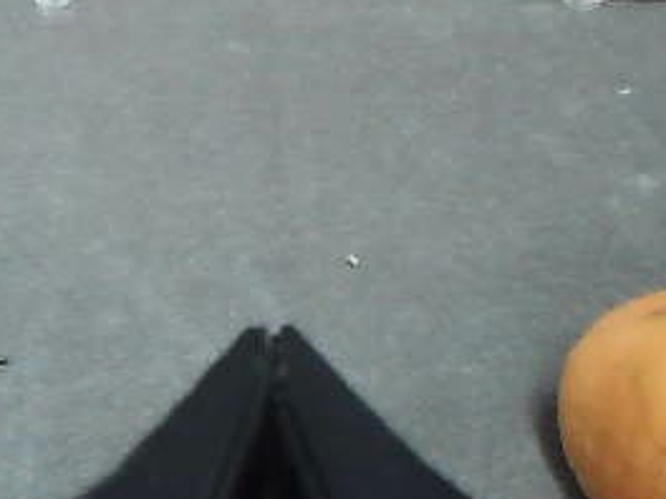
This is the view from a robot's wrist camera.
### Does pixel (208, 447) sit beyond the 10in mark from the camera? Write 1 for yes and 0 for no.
0

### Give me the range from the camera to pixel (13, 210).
Around 0.338m

